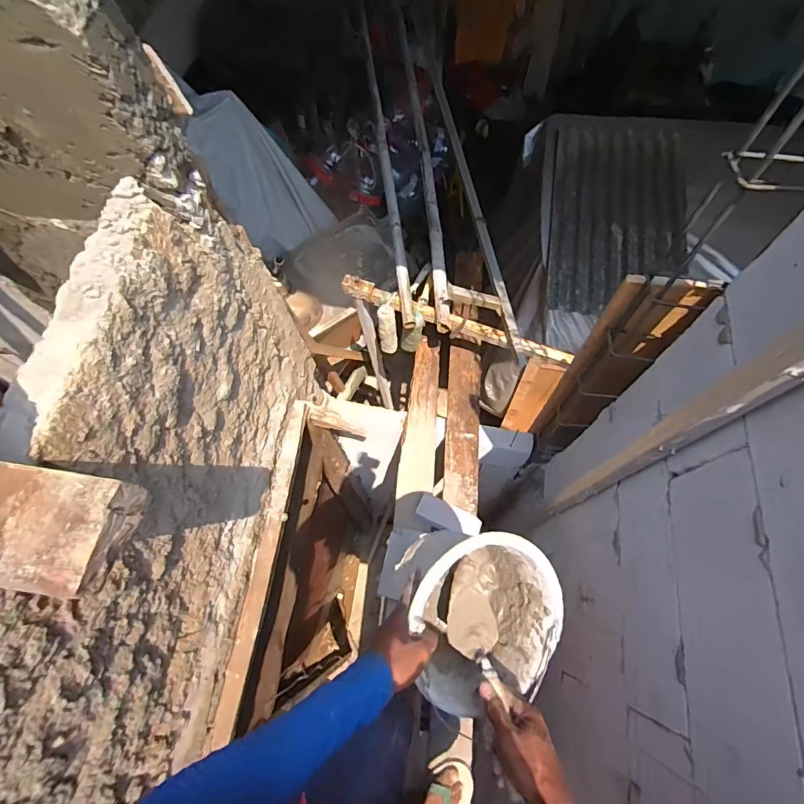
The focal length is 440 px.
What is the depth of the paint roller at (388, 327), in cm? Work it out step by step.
Endpoints: (385, 302), (391, 354)
Physical size ≈ 19.2 cm
Size in pixels = √((391 − 385)² + (354 − 302)²) = 52 px
Distance from the camera = focal length × physical size ÷ size in pixels = 440 × 19.2 ÷ 52 = 162.5 cm
